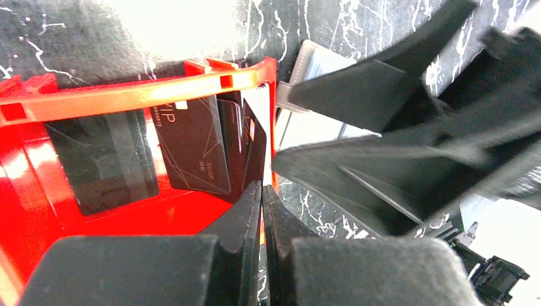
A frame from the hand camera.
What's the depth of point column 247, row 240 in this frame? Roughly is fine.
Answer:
Roughly 3 in
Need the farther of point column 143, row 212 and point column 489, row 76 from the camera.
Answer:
Point column 143, row 212
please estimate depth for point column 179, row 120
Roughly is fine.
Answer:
Roughly 7 in
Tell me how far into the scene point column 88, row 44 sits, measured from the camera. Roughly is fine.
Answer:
Roughly 7 in
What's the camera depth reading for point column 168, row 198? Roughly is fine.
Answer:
Roughly 9 in
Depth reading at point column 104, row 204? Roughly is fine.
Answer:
Roughly 8 in
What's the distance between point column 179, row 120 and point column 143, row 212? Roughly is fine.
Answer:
Roughly 4 in
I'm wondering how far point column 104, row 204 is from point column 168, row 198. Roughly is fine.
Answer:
Roughly 2 in
